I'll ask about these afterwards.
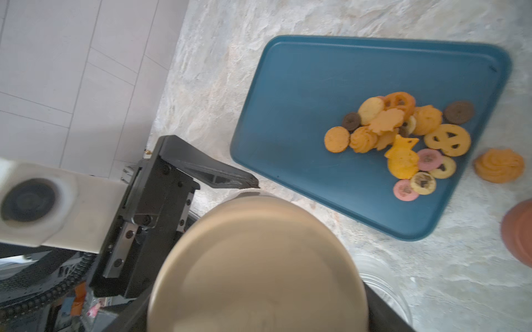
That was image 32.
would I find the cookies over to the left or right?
right
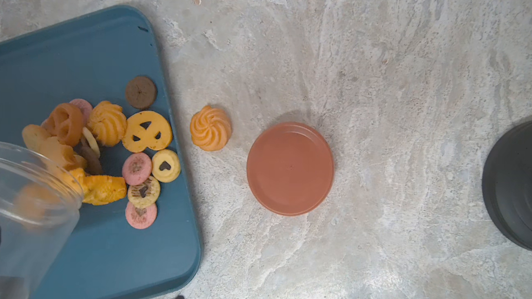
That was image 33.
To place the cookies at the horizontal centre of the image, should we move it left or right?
right
